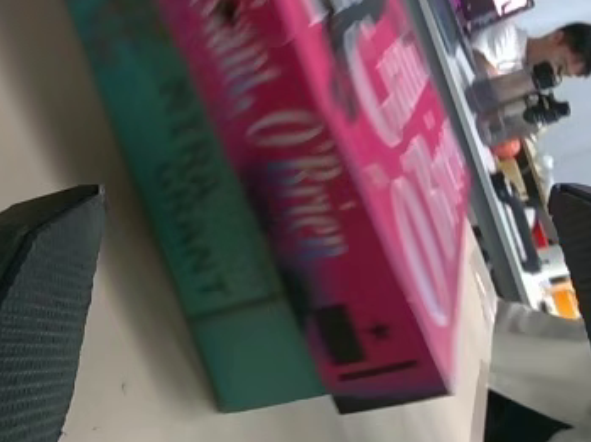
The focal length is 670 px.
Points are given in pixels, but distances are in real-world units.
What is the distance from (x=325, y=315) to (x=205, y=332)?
1.42 inches

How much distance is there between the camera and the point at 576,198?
0.329 ft

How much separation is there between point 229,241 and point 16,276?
4.14 inches

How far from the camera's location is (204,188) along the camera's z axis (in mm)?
171

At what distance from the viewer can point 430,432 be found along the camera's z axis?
37.4 cm

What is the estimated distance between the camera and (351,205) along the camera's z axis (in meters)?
0.16

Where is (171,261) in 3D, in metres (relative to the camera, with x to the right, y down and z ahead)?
(-0.034, 0.011, 0.183)

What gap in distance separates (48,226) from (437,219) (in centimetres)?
15.0

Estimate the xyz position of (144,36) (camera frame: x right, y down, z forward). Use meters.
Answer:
(-0.038, -0.047, 0.164)

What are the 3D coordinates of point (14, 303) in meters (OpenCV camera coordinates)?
(-0.029, 0.009, 0.069)

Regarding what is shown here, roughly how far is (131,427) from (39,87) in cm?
8.3

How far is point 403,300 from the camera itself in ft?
0.54

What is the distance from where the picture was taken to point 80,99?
0.17 meters

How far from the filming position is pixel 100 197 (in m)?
0.10

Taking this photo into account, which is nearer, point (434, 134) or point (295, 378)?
point (295, 378)

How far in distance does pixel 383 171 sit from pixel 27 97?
0.293ft

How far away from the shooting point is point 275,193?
16.4 cm

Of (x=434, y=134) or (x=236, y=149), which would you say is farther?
(x=434, y=134)

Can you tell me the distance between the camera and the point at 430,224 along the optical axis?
0.660 ft
